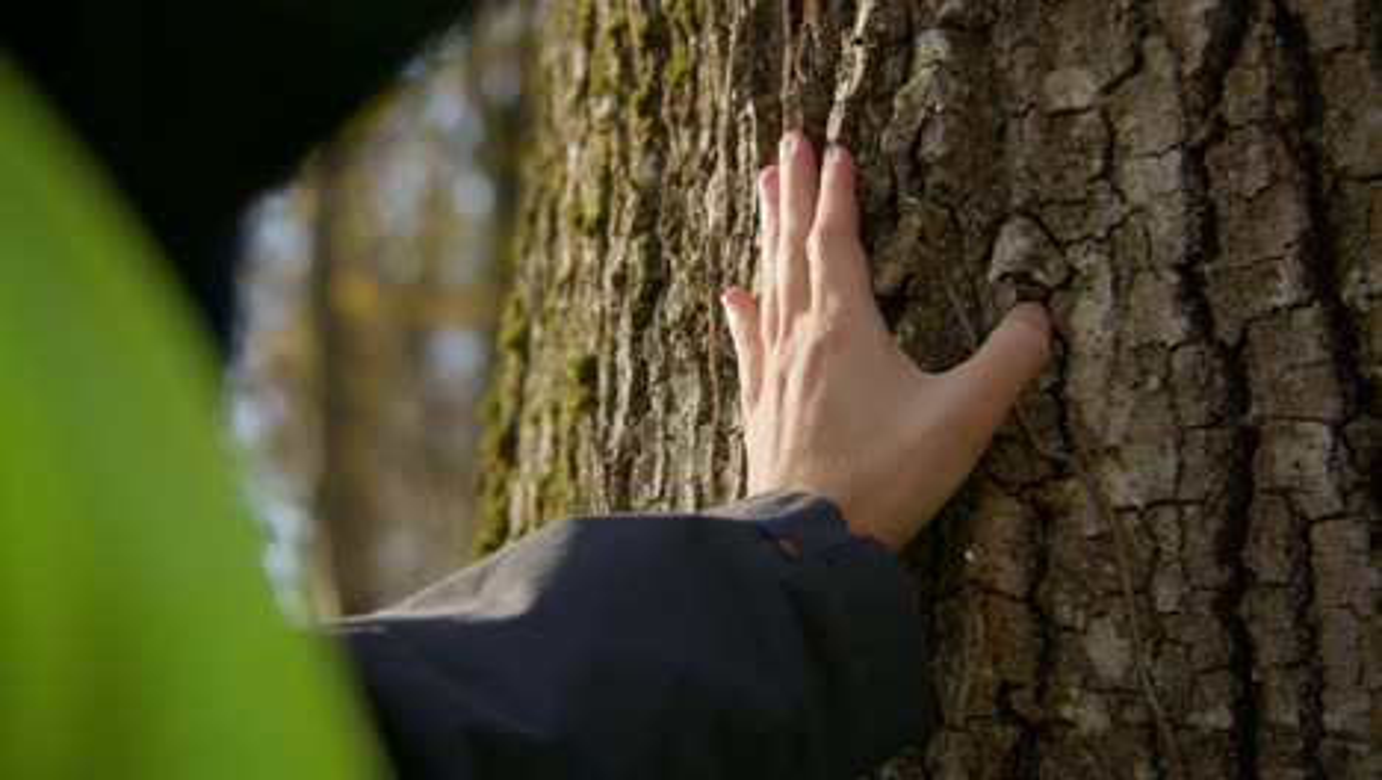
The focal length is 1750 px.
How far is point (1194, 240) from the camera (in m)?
0.779
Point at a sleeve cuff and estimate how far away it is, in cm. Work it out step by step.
Position in the image: (851, 621)
Edges: (792, 494), (910, 743)
Apparent span = sqrt((910 - 792)^2 + (743 - 494)^2) = 276 px
Actual span ≈ 11.5 cm
Distance = focal length * actual span / apparent span = 1750 * 11.5 / 276 = 72.9 cm
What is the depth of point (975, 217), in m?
0.817
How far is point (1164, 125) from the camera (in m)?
0.787
